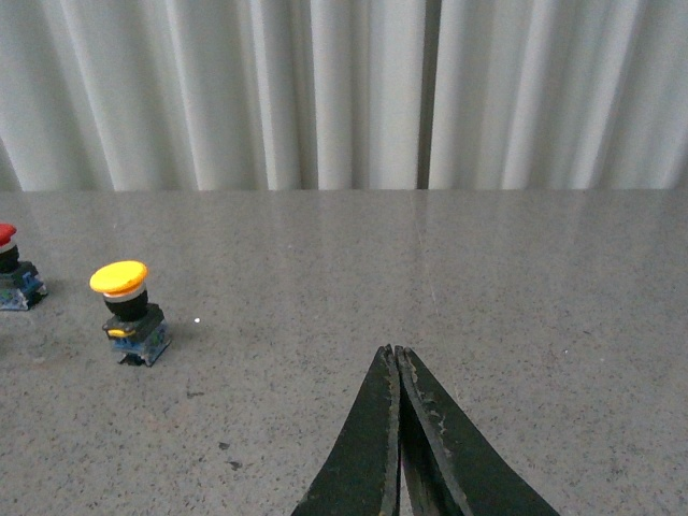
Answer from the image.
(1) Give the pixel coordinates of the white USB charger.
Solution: There isn't a white USB charger in this view.
(2) Do you have the yellow button in sight? Write 1 for yes and 0 for no.
Solution: 1
(3) Pixel 95,165 nearer to the lens than pixel 255,424? Write 1 for yes and 0 for no.
Solution: 0
